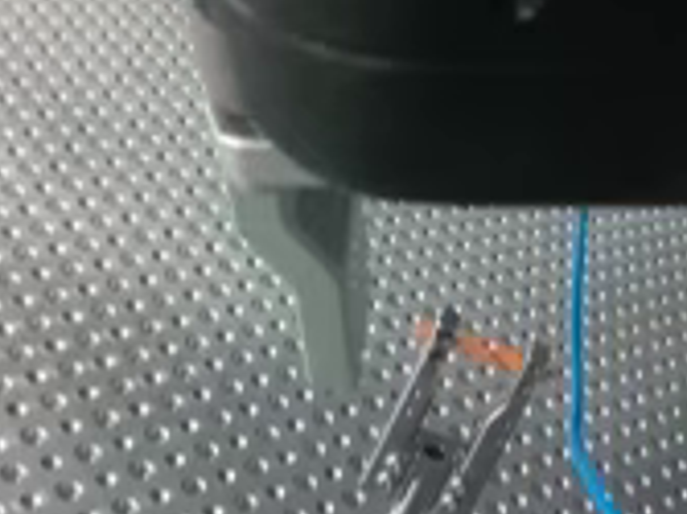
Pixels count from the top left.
What distance is the forked clip at <438, 450> from the camera at in cm? Return JSON.
=> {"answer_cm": 34.3}
Between the point at <664, 76> and the point at <59, 281>, how much farther out is the latter in cm? Return JSON.
=> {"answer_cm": 46.2}
the depth at the point at <594, 446> in cm? Return JSON.
=> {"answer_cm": 56.8}
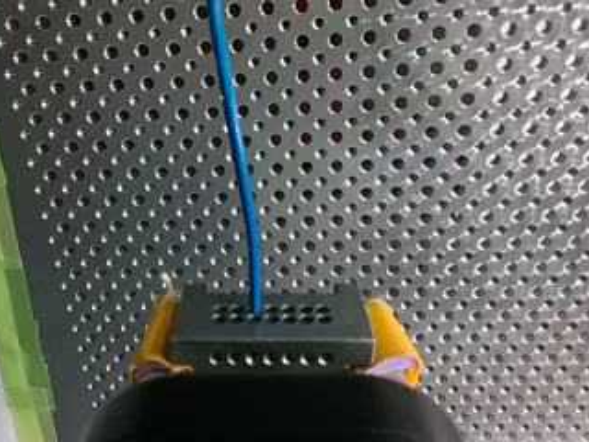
What distance is the point at <225, 266> from the camera at in cm? Return JSON.
=> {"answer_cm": 41.0}
the depth at the point at <219, 157> in cm? Return JSON.
=> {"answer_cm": 37.4}
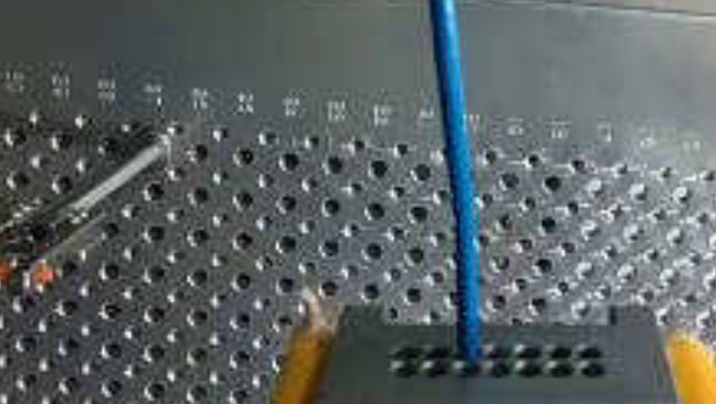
What distance is the point at <211, 290> from the camera at in cm? Return JSON.
=> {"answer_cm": 47.5}
the depth at the point at <247, 376> in cm? Return JSON.
=> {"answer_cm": 48.5}
